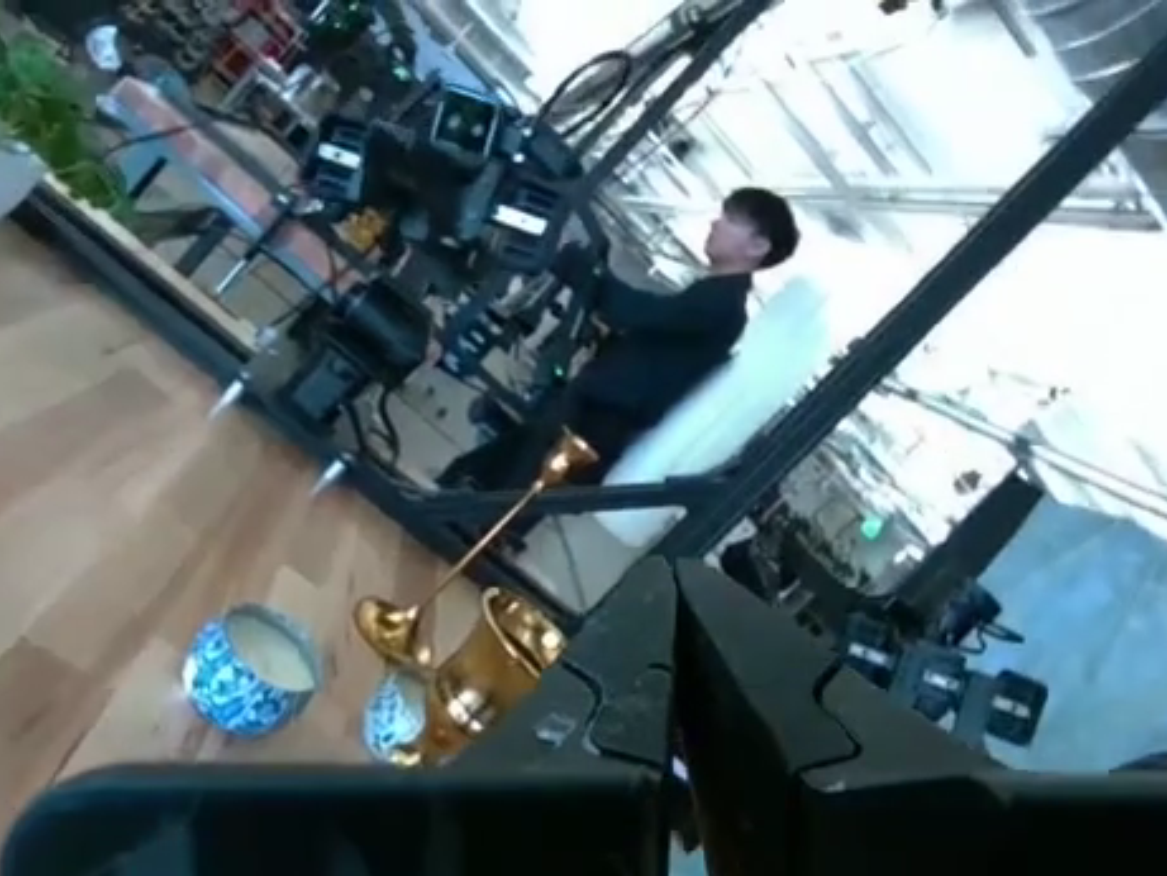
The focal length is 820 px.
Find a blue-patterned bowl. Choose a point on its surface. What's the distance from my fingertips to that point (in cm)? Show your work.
Where the fingertips would meet: at (663, 607), depth ~ 11.0 cm
Blue-patterned bowl: at (254, 674), depth ~ 37.7 cm
Forward = object depth - fingertip depth = 37.7 - 11.0 = 26.7 cm
Right of the fingertips ~ -16.4 cm
Down from the fingertips ~ 7.8 cm
Distance = sqrt(forward**2 + right**2 + down**2) = sqrt(26.7**2 + (-16.4)**2 + 7.8**2) = 32.3 cm
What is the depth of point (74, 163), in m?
0.590
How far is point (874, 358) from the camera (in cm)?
76.7
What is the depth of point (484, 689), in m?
0.188
